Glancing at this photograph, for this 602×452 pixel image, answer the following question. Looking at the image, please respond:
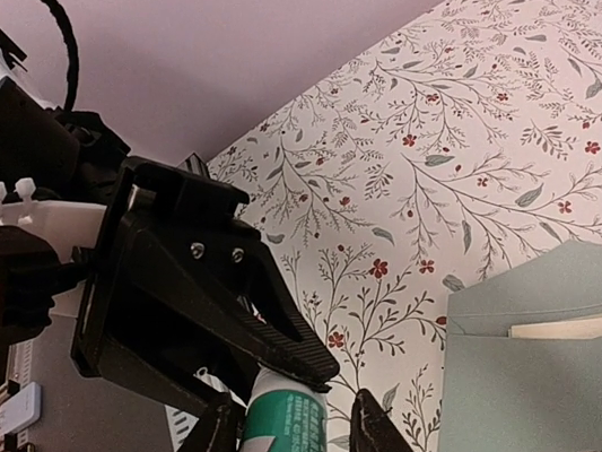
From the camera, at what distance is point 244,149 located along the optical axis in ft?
1.910

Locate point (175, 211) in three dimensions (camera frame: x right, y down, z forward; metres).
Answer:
(-0.049, -0.005, 0.145)

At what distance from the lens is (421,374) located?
28.1 centimetres

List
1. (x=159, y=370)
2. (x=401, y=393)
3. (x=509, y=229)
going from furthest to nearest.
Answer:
(x=509, y=229) → (x=401, y=393) → (x=159, y=370)

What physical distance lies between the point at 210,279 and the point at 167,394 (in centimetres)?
4.4

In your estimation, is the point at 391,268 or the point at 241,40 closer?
the point at 391,268

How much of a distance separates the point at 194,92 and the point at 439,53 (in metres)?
0.384

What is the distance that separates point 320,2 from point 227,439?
0.633 metres

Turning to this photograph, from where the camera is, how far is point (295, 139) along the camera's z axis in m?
0.533

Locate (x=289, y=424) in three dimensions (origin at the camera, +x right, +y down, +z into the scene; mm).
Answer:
(-2, 49, 86)

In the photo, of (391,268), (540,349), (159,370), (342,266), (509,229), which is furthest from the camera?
(342,266)

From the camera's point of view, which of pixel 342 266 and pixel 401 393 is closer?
pixel 401 393

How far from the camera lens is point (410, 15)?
62.1 cm

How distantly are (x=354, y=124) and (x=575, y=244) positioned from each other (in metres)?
0.313

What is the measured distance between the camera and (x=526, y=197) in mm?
315

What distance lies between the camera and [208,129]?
2.070ft

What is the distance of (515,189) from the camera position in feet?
1.069

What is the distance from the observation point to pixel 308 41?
1.949ft

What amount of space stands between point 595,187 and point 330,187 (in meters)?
0.289

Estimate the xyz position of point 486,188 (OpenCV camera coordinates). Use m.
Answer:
(0.180, -0.035, 0.343)

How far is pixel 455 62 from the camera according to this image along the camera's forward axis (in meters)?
0.462

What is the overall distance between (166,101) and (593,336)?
0.626 m

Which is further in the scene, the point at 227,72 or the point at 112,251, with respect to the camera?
the point at 227,72
